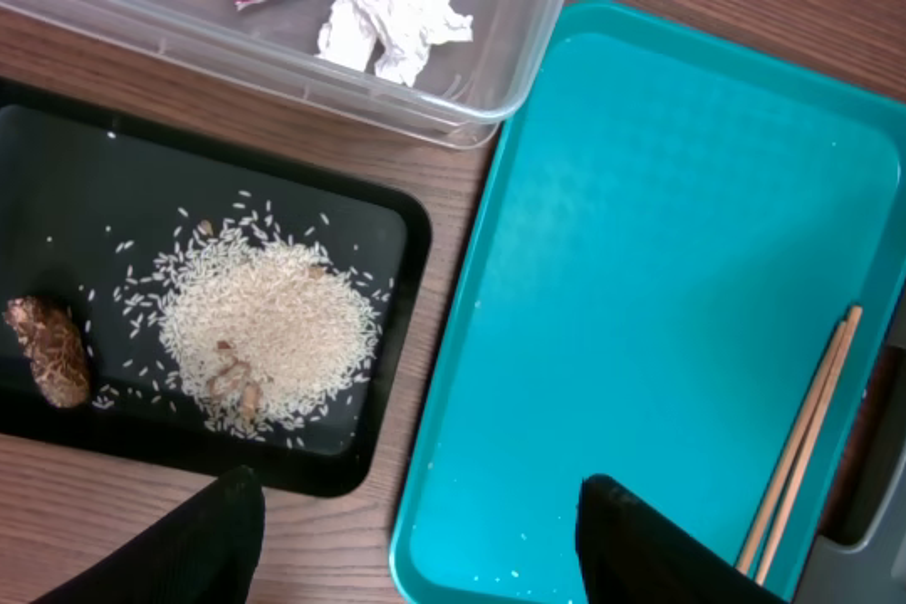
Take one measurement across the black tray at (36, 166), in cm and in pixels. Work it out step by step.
True span ≈ 19.8 cm
Opposite edges: (103, 451), (183, 132)
Span in the image = √((183 - 103)² + (451 - 132)²) = 329 px
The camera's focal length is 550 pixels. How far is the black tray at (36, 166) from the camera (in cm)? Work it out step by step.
Distance = focal length · true span / span in the image = 550 · 19.8 / 329 = 33.1 cm
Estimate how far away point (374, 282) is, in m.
0.35
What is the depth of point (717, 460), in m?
0.40
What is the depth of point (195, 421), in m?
0.34
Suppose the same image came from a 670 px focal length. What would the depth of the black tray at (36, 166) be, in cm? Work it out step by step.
Distance = focal length · true span / span in the image = 670 · 19.8 / 329 = 40.3 cm
